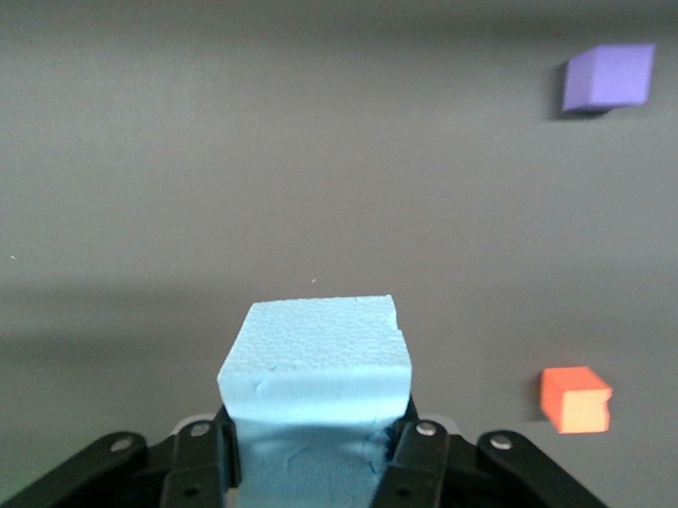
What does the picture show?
A black gripper holds a light blue foam block above a plain grey surface, with a small orange block and a purple block lying to the right.
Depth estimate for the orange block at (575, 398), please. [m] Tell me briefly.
Close to 0.530 metres.
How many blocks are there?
There are three blocks in view.
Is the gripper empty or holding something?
Holding something
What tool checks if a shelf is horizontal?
A spirit level
